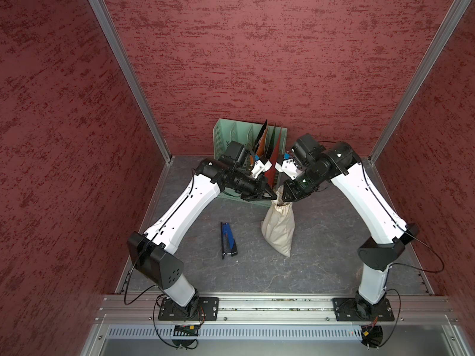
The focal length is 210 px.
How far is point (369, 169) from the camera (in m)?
1.21
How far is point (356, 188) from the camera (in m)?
0.47
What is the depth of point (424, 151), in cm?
89.2
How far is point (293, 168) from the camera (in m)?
0.64
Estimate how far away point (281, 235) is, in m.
0.80
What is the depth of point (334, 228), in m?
0.96
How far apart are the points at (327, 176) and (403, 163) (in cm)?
73.7
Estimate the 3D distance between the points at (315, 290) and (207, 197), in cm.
58.3
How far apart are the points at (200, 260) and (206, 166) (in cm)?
50.5
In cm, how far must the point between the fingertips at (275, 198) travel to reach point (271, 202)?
2.5
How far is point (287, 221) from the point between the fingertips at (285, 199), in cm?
10.4
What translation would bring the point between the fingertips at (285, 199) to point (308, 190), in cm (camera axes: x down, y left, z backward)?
-3.5, -5.3, 10.2
